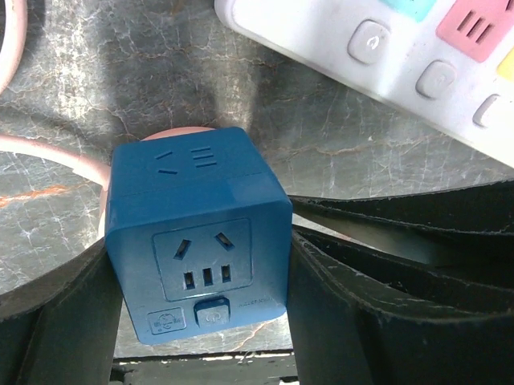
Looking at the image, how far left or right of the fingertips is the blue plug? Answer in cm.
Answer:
left: 0.2 cm
